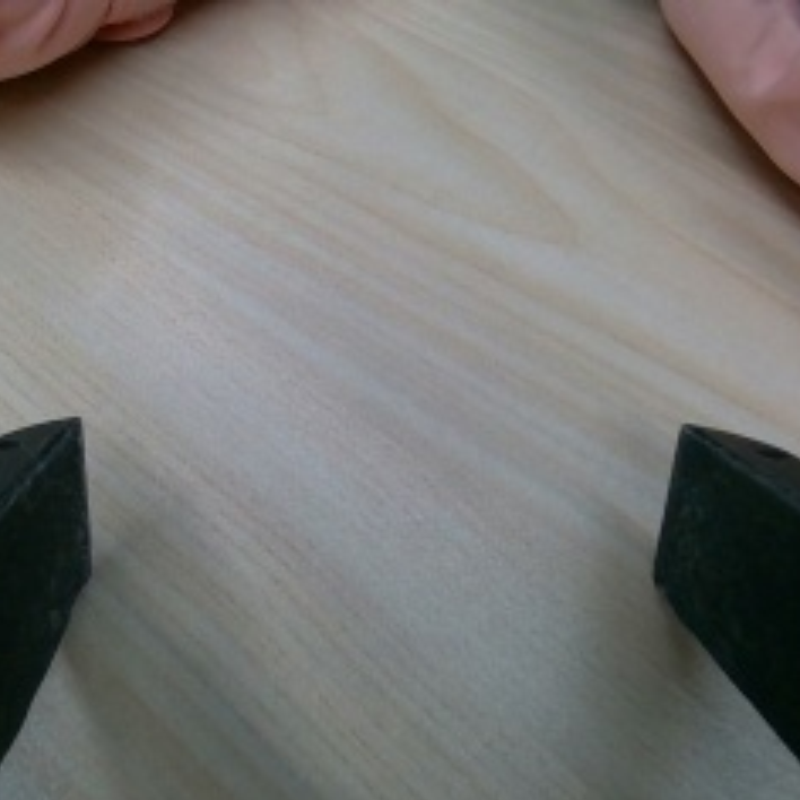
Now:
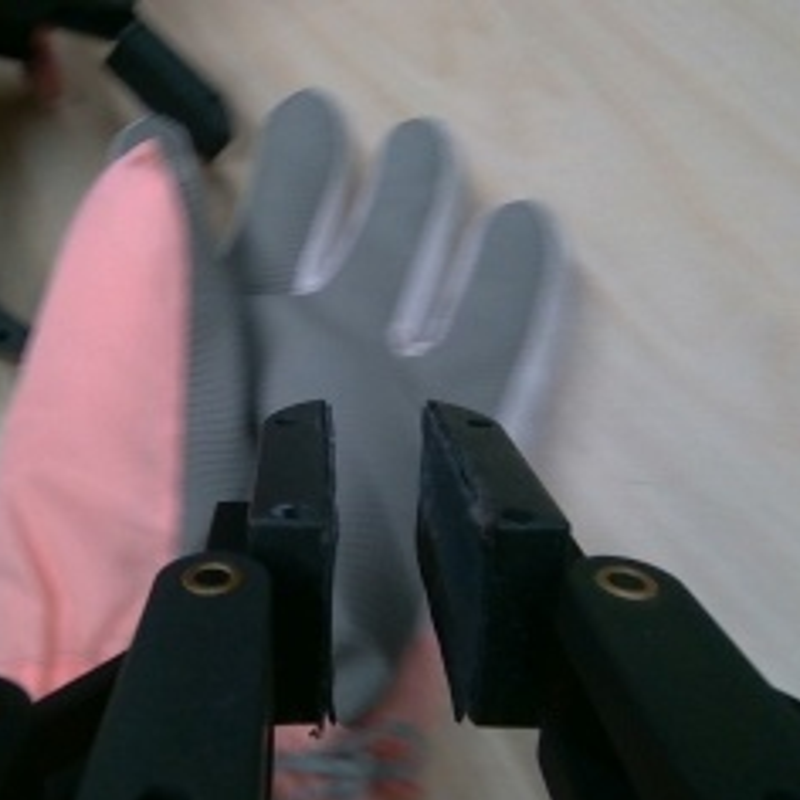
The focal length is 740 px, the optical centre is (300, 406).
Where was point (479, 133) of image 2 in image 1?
out of view
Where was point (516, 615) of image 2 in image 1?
on the gripper
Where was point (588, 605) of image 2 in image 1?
on the gripper
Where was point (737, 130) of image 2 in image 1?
out of view
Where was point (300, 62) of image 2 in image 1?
out of view
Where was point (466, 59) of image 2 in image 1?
out of view
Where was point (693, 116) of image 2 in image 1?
out of view
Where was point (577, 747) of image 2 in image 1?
on the gripper
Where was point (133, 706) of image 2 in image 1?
on the gripper
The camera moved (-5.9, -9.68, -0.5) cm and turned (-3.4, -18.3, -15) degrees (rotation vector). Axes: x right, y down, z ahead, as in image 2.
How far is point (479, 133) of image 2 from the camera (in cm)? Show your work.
Same point in image 1: out of view, so can't triangulate
Depth by eye: about 21.2 cm
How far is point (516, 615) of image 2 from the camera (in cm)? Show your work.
Same point in image 1: it moves with the camera, so can't triangulate
Depth by eye: about 7.3 cm
